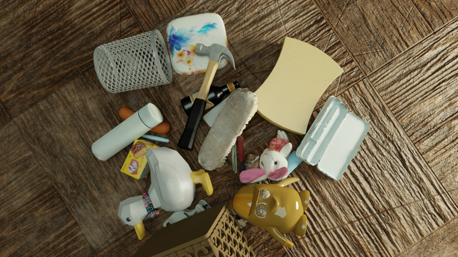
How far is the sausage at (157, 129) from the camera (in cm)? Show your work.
Edge pixels: (119, 111), (169, 130)
Physical size parallel to the image plane ≈ 16.6 cm
Apparent size = √((169 − 119)² + (130 − 111)²) = 53 px
Focal length ≈ 330 px
Distance from the camera = focal length × physical size ÷ apparent size = 330 × 16.6 ÷ 53 = 103.4 cm
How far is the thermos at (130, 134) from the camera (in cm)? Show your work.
Edge pixels: (93, 155), (159, 109)
Physical size parallel to the image plane ≈ 23.5 cm
Apparent size = √((159 − 93)² + (155 − 109)²) = 80 px
Distance from the camera = focal length × physical size ÷ apparent size = 330 × 23.5 ÷ 80 = 96.9 cm
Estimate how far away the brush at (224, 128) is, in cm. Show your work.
Edge pixels: (246, 88), (199, 164)
Physical size parallel to the image plane ≈ 25.9 cm
Apparent size = √((246 − 199)² + (164 − 88)²) = 89 px
Distance from the camera = focal length × physical size ÷ apparent size = 330 × 25.9 ÷ 89 = 96.0 cm
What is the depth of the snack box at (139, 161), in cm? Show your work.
Edge pixels: (149, 141), (132, 177)
Physical size parallel to the image plane ≈ 11.9 cm
Apparent size = √((149 − 132)² + (177 − 141)²) = 40 px
Distance from the camera = focal length × physical size ÷ apparent size = 330 × 11.9 ÷ 40 = 98.2 cm
